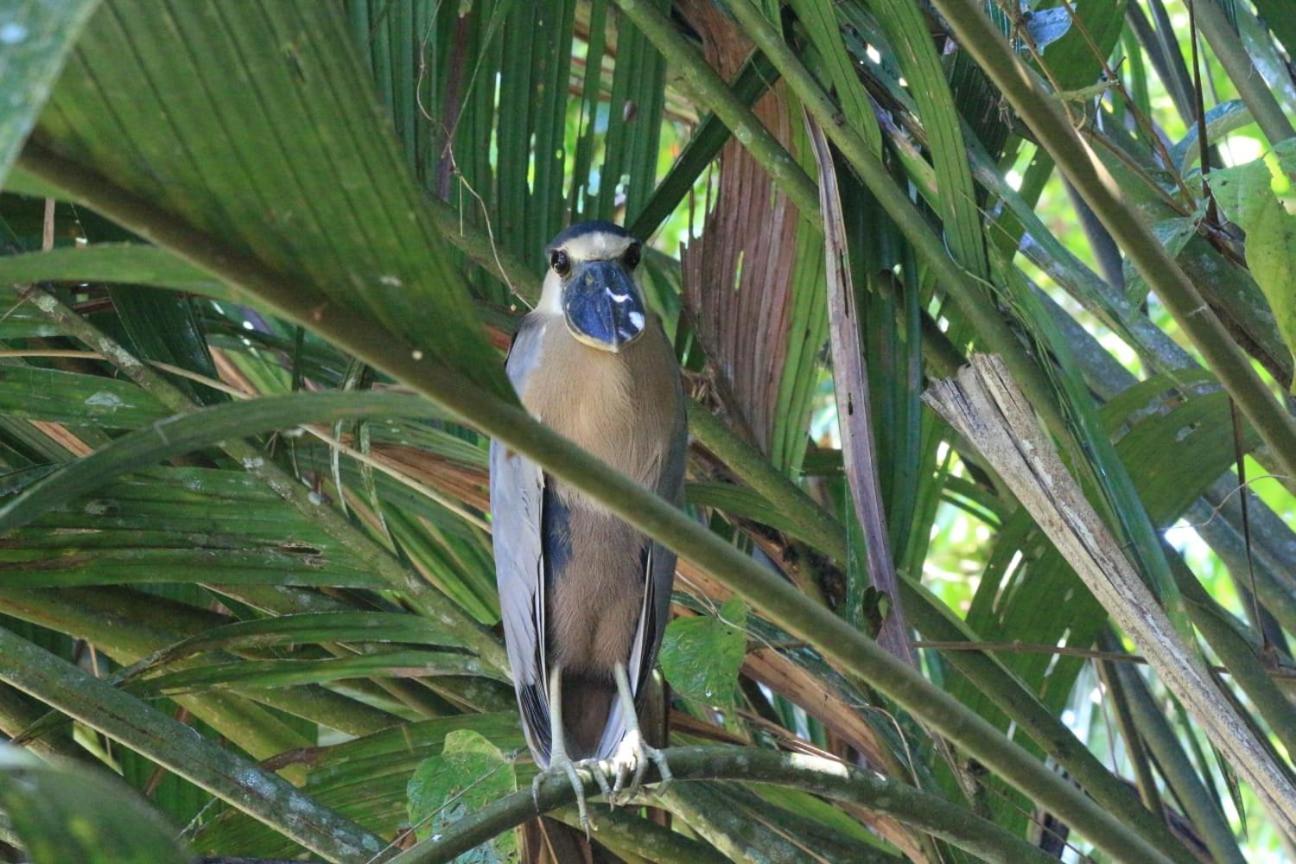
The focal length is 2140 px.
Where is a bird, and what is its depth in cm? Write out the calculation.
Position in the image: (568, 533)
Edges: (583, 823), (594, 222)
Apparent size = √((594 − 583)² + (823 − 222)²) = 601 px
Real size ≈ 45.0 cm
Depth = focal length × real size ÷ apparent size = 2140 × 45.0 ÷ 601 = 160.2 cm
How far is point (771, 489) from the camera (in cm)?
153.7
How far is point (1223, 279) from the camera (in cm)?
144.7
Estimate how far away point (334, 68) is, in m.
0.912
